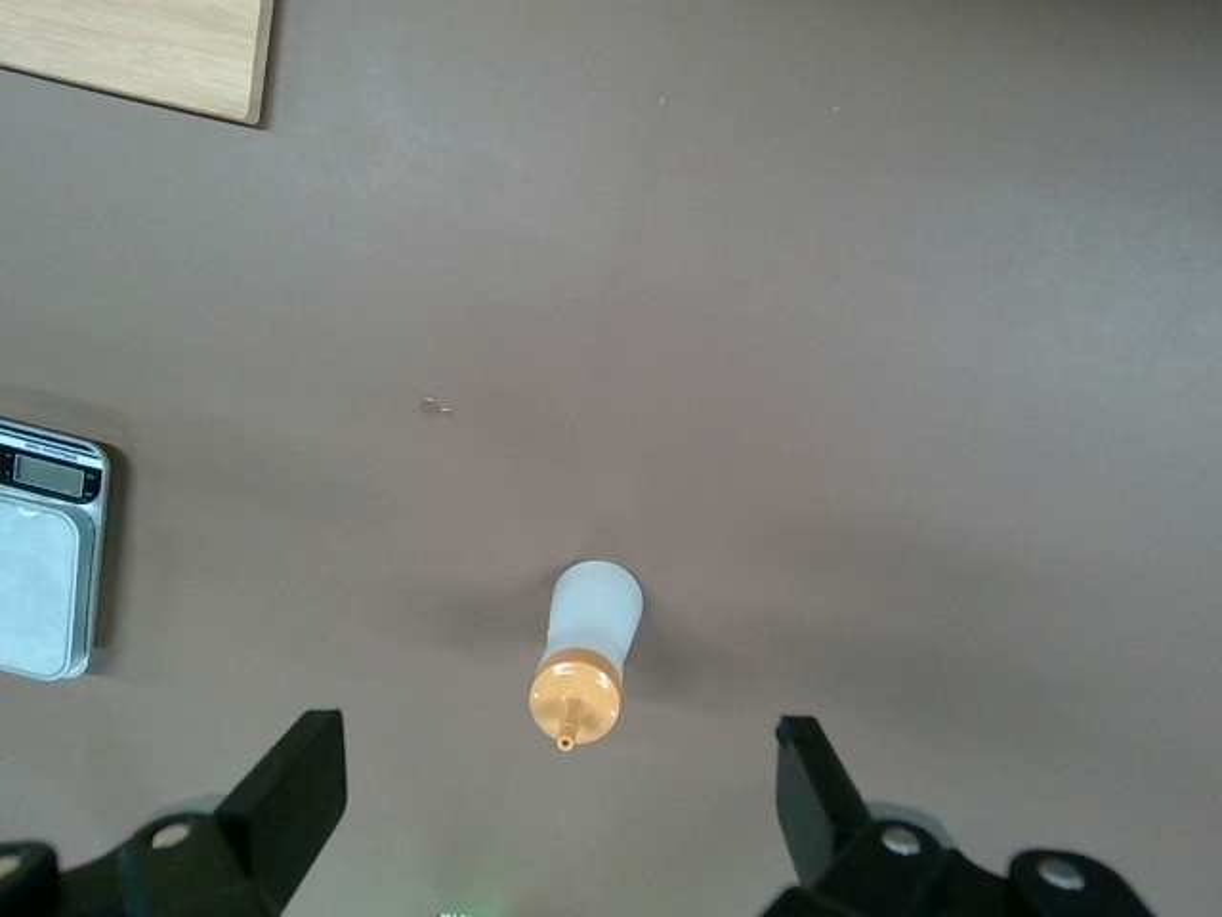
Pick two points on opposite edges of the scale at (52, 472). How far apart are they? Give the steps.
Physical span ≈ 19.9 cm
Edges: (54, 432), (54, 679)
Span in pixels = 679 - 432 = 247 px
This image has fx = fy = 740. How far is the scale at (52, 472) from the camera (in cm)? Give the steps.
Distance = focal length × physical span / span in pixels = 740 × 19.9 / 247 = 59.6 cm
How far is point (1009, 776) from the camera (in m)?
0.595
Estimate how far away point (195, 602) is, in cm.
60.6
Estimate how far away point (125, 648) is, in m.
0.619
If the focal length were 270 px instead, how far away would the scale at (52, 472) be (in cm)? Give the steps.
Distance = focal length × physical span / span in pixels = 270 × 19.9 / 247 = 21.8 cm
